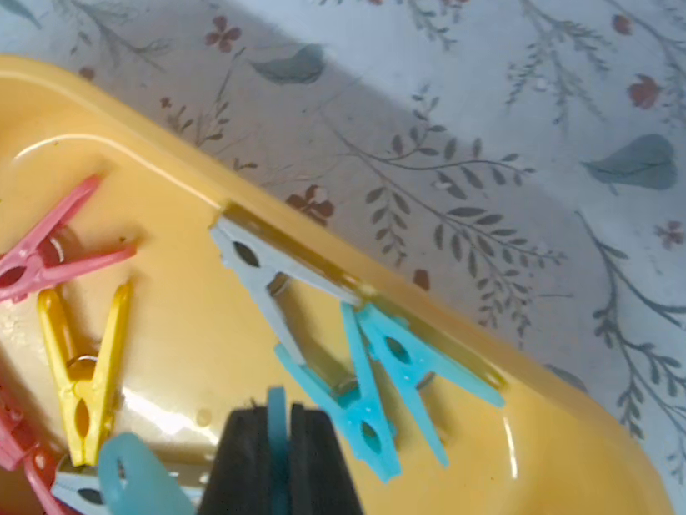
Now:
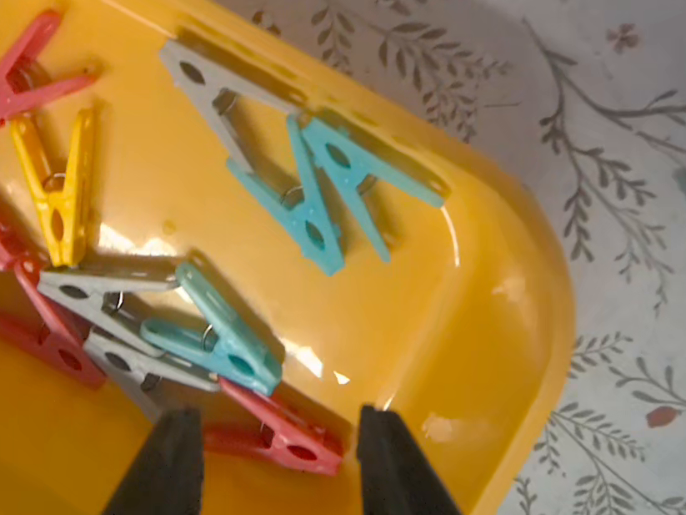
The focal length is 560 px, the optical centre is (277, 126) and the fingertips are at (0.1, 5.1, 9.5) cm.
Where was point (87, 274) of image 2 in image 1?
[111, 474]
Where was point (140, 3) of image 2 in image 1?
[191, 178]
